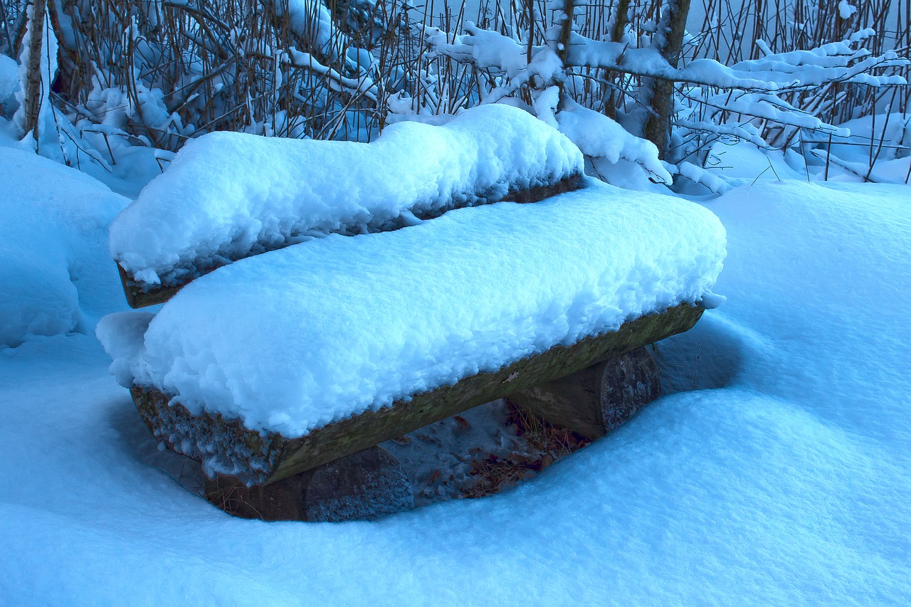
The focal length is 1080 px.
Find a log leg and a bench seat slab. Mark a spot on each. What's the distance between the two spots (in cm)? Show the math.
Log leg: pixel (322, 492), depth ≈ 248.7 cm
Bench seat slab: pixel (386, 422), depth ≈ 242.2 cm
Gap across the image ≈ 22.7 cm
Depth gap = 248.7 − 242.2 = 6.5 cm
Total distance = √(gap across the image² + depth gap²) = √(22.7² + 6.5²) = 23.6 cm
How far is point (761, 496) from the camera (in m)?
2.488
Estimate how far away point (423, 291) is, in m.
2.372
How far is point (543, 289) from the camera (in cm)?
251.2
